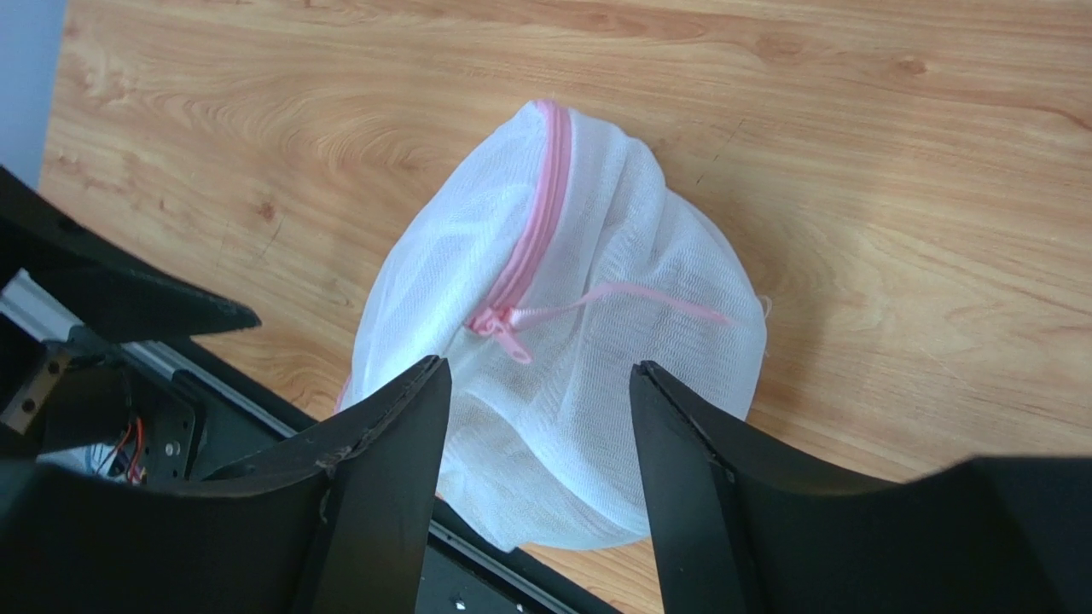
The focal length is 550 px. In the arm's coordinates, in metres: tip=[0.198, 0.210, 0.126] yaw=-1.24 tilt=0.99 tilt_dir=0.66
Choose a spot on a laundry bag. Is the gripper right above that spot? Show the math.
Laundry bag: pixel (563, 275)
Going straight down, the gripper lands at: (588, 359)
Gap right in the picture ≈ -0.005 m
Gap up in the picture ≈ 0.027 m
Picture right, in the arm's axes = (cos(yaw), sin(yaw)) = (cos(-1.24), sin(-1.24)) = (0.325, -0.946)
Picture up, in the arm's axes = (-sin(yaw), cos(yaw)) = (0.946, 0.325)
Move = gap right × picture right + gap up × picture up = -0.005 × (0.325, -0.946) + 0.027 × (0.946, 0.325) = (0.024, 0.014) m
Target = tip + move = (0.198, 0.210) + (0.024, 0.014) = (0.222, 0.224) m
Length of the move = √(0.024² + 0.014²) = 0.028 m
Lined up (within 0.02 m)? 0.028 ≥ 0.02, so no
